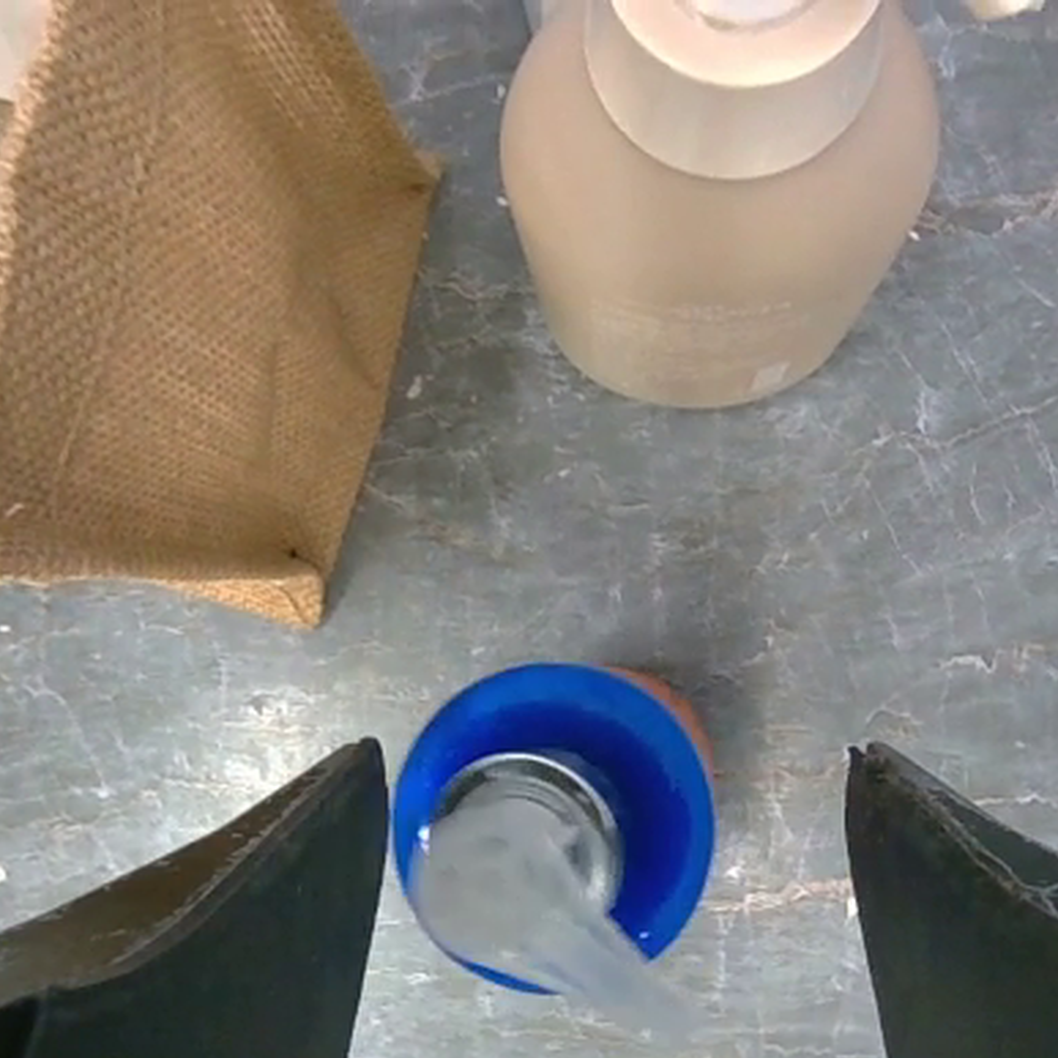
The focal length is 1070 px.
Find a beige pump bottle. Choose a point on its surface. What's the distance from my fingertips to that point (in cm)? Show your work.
Where the fingertips would meet: at (612, 780), depth ~ 14.9 cm
Beige pump bottle: at (720, 162), depth ~ 16.7 cm
Forward = object depth - fingertip depth = 16.7 - 14.9 = 1.8 cm
Right of the fingertips ~ 1.7 cm
Down from the fingertips ~ -9.5 cm
Distance = sqrt(forward**2 + right**2 + down**2) = sqrt(1.8**2 + 1.7**2 + (-9.5)**2) = 9.8 cm
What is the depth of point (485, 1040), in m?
0.313
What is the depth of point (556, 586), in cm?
31.2
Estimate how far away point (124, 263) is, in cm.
18.5
